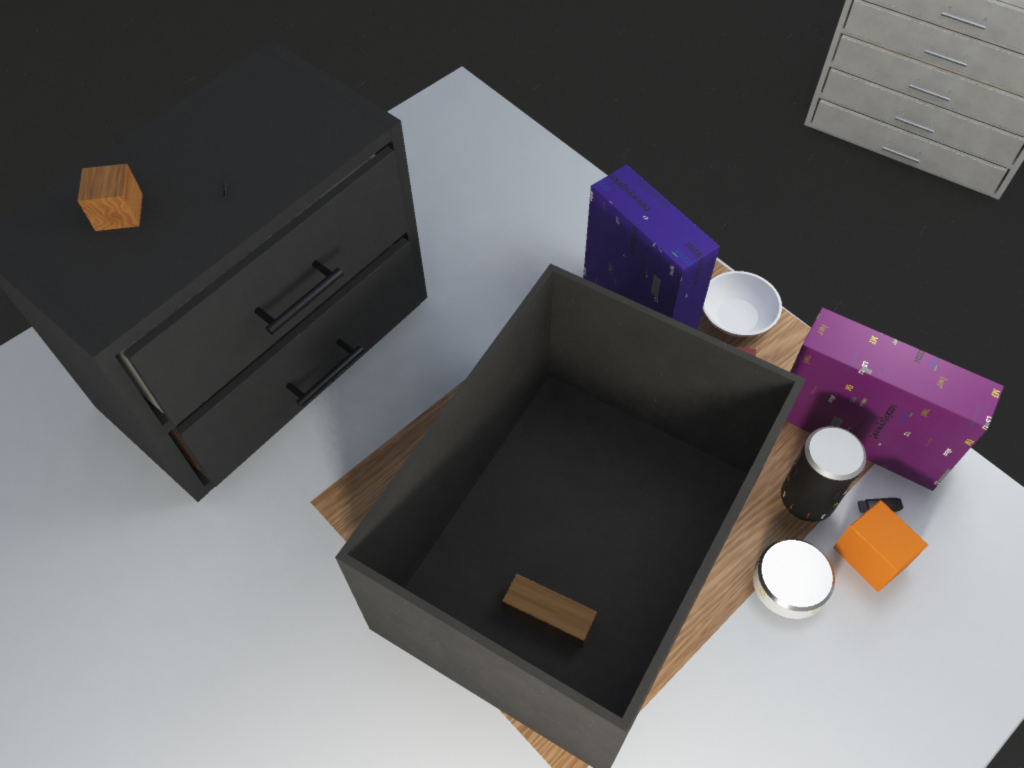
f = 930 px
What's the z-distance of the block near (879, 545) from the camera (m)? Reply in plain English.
The block near (879, 545) is at a depth of 1.011 m.

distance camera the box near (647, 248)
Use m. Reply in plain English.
The box near (647, 248) appears at a camera distance of 1.075 m.

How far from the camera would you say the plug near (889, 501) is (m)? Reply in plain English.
The camera sees the plug near (889, 501) at a depth of 1.100 m.

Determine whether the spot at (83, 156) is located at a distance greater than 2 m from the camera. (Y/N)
Y

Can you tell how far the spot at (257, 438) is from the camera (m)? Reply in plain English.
In camera coordinates, the spot at (257, 438) has a depth of 1.124 m.

